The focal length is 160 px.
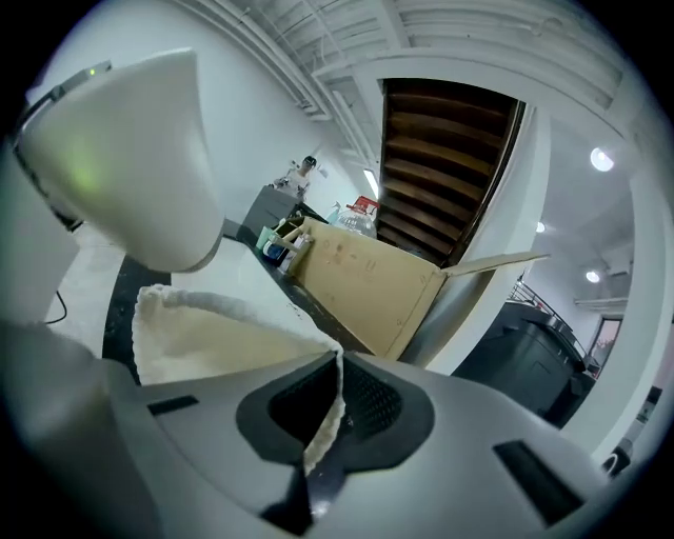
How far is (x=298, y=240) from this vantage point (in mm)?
550

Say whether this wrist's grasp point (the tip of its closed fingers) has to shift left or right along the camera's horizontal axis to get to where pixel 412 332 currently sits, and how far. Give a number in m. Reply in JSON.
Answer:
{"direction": "right", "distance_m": 0.194}

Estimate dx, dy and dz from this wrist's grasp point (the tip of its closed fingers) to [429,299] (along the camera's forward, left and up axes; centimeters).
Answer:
(24.7, -22.3, -1.2)

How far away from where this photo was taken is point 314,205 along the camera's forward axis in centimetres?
294.1

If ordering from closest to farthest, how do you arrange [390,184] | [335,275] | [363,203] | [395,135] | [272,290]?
[272,290]
[335,275]
[363,203]
[395,135]
[390,184]

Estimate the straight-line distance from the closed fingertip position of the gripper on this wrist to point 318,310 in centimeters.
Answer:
38.2

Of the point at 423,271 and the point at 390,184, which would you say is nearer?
the point at 423,271

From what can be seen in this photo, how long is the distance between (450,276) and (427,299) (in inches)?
3.03

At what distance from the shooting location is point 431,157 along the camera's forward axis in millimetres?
1304

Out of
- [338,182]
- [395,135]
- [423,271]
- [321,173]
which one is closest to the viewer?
[423,271]

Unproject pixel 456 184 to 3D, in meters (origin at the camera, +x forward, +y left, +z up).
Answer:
(1.290, -1.192, 0.905)

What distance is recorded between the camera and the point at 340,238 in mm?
498

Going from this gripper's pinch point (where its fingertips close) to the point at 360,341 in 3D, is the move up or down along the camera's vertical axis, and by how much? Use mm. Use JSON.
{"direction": "down", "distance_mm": 146}

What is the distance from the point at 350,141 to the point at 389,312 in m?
2.851

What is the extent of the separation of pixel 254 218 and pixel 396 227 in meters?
1.891

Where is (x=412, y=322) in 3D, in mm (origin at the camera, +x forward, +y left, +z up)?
(368, -180, -125)

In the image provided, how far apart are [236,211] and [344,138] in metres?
2.240

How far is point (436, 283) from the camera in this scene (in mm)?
342

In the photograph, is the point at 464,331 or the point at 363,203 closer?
the point at 464,331

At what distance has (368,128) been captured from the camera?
1.800m

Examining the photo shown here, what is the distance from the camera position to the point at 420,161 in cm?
146.2

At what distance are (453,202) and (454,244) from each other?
0.532 metres

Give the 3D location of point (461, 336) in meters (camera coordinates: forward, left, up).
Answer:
(0.470, -0.439, -0.230)

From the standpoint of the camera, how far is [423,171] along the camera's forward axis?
1.472m

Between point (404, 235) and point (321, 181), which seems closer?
point (404, 235)

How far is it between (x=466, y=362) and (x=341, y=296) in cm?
61.8

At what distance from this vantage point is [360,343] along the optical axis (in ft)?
1.415
